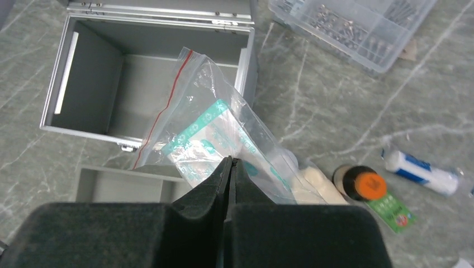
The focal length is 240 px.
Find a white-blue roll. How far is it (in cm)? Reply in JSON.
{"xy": [436, 178], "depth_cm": 31.7}
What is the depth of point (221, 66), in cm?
40.1
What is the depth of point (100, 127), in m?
0.40
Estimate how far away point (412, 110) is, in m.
0.36
